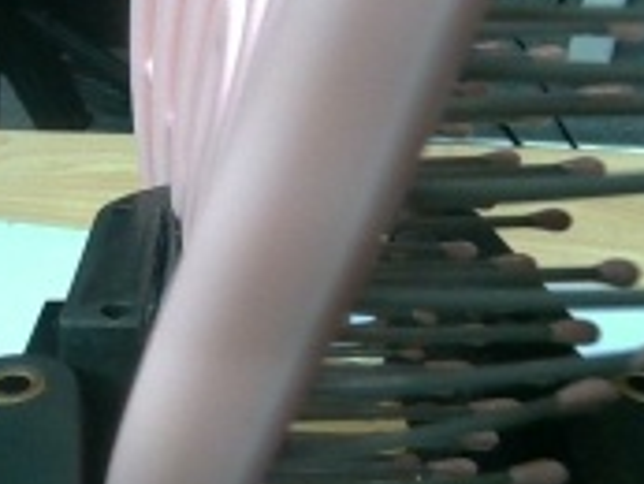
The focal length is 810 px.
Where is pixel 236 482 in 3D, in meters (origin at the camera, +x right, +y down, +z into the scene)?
(-0.006, 0.017, 0.058)

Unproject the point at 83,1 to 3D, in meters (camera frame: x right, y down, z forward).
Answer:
(-0.453, -0.459, 1.479)

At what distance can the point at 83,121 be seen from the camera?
1585 mm

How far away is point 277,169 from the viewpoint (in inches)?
1.88

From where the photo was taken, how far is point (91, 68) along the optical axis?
4.987ft

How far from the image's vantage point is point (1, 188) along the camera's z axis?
478 millimetres

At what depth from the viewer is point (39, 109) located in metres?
1.51

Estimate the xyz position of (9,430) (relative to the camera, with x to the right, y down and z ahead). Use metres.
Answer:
(-0.026, 0.016, 0.066)

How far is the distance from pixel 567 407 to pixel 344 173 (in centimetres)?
3.8

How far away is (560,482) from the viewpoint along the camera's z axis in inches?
2.93

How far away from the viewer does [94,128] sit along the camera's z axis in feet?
5.21

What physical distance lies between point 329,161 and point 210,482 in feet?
0.08

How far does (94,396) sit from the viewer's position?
7.8 centimetres

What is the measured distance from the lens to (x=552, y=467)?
75 mm
